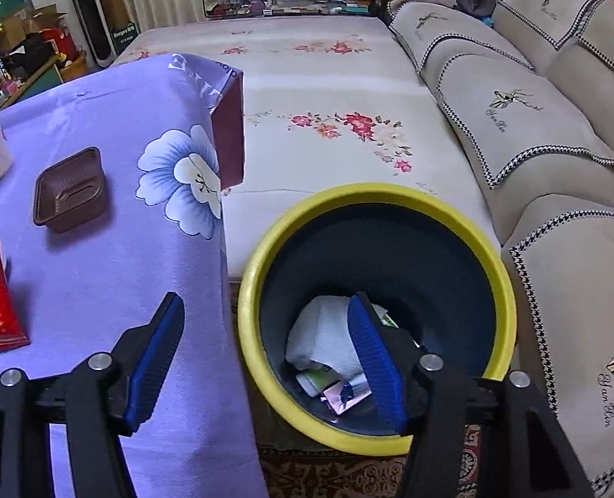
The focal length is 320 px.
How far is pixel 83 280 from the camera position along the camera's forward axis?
191mm

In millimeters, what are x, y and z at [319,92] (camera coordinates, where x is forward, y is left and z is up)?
(1213, -64, 640)

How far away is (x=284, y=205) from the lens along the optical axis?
885 millimetres

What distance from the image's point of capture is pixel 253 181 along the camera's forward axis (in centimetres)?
93.4

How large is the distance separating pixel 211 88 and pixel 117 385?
15.99 inches

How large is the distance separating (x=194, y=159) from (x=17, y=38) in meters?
2.195

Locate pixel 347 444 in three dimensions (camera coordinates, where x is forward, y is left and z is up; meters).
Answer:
(0.185, -0.030, -0.130)

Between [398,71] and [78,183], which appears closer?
[78,183]

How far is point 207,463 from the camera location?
0.472 ft

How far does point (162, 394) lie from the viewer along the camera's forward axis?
159 millimetres

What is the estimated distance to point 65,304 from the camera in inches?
7.08

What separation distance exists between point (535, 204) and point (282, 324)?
2.229ft

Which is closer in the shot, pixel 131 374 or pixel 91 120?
pixel 131 374

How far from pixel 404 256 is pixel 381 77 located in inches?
49.74

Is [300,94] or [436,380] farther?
[300,94]

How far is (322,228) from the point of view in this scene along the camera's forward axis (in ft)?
1.000

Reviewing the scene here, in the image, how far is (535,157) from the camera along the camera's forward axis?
0.648m

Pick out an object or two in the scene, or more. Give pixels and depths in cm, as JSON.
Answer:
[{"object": "beige sofa", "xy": [529, 113], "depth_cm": 70.7}, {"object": "yellow-rimmed bin", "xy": [372, 190], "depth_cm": 29.2}, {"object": "brown plastic tray", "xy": [69, 190], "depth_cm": 21.6}]
